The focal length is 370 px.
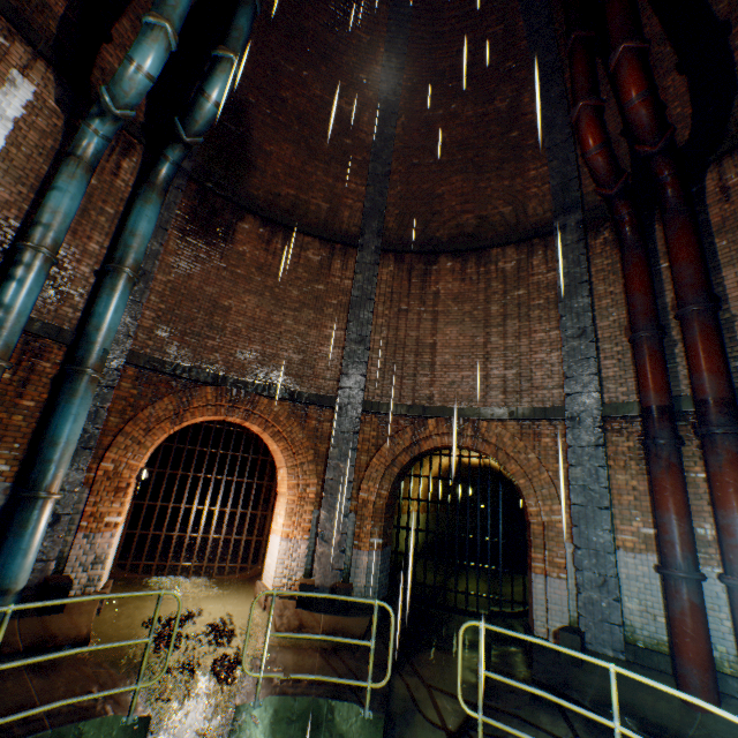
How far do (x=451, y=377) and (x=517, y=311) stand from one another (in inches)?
94.9

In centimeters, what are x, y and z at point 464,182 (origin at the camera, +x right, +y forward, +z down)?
(293, 1135, -573)

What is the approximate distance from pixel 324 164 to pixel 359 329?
5508mm

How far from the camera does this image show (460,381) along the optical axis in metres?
9.59

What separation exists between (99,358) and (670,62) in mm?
13596

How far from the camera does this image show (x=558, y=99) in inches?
390

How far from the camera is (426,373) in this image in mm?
9891

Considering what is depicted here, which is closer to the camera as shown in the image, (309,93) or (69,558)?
(69,558)

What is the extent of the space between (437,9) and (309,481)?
1352cm

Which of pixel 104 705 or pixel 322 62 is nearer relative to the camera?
pixel 104 705

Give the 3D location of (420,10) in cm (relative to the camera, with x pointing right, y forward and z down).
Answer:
(148, 1061, -1029)

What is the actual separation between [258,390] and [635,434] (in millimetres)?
8217

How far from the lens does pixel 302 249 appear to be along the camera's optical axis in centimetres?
1077

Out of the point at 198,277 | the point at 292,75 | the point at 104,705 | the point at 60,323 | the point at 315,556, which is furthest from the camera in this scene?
the point at 292,75

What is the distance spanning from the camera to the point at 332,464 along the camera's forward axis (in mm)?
9008

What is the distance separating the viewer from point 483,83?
1091 cm

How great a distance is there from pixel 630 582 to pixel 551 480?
2.08m

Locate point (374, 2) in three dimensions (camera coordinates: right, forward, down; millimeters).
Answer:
(148, 10547, -10464)

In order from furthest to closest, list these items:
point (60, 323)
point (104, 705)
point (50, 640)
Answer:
point (60, 323), point (50, 640), point (104, 705)

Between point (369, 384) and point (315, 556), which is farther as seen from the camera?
point (369, 384)

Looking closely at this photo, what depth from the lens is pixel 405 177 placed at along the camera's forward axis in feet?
38.5

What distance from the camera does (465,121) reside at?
1128 centimetres

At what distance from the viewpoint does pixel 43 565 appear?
20.5 feet
